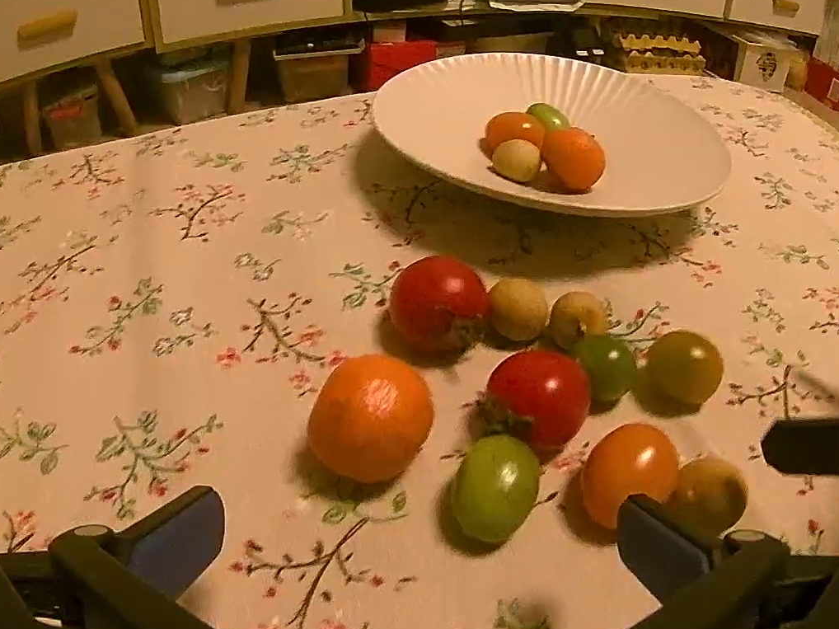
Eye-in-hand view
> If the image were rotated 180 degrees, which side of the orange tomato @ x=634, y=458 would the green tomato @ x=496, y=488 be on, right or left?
Right
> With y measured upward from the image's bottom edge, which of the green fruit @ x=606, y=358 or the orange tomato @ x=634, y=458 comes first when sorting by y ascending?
The orange tomato
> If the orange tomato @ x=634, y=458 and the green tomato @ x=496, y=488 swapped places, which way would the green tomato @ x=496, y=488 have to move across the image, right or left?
Right
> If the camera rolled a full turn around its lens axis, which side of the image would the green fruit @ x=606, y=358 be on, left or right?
Right
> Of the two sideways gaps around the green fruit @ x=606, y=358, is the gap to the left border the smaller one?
No
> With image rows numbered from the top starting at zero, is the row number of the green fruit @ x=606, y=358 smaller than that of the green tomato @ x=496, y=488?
Yes
